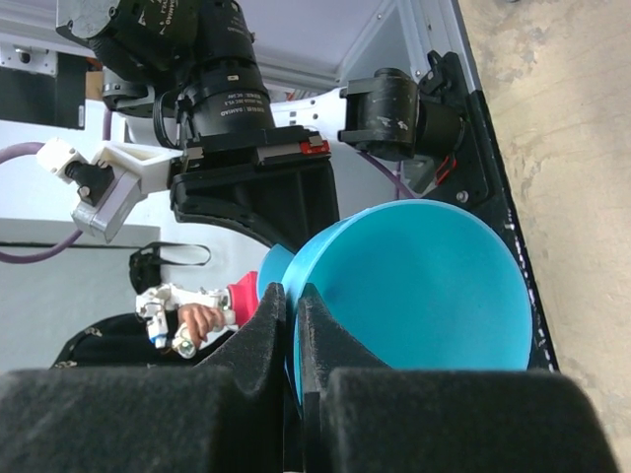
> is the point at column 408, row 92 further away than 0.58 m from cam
no
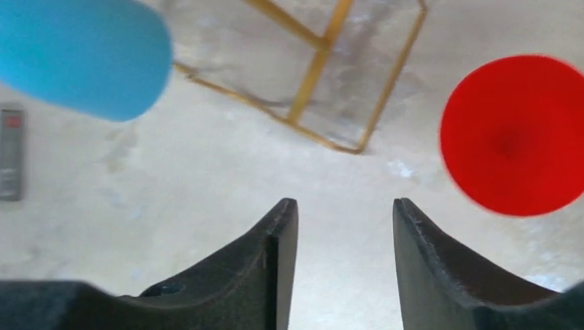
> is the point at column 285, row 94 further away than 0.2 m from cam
yes
